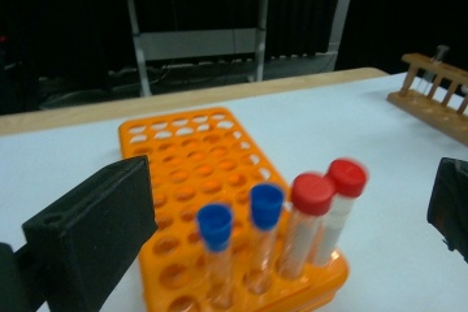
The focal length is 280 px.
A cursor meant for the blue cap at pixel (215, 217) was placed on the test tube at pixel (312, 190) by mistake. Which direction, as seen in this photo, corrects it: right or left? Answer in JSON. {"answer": "left"}
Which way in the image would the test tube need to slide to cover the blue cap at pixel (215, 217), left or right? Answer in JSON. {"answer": "left"}
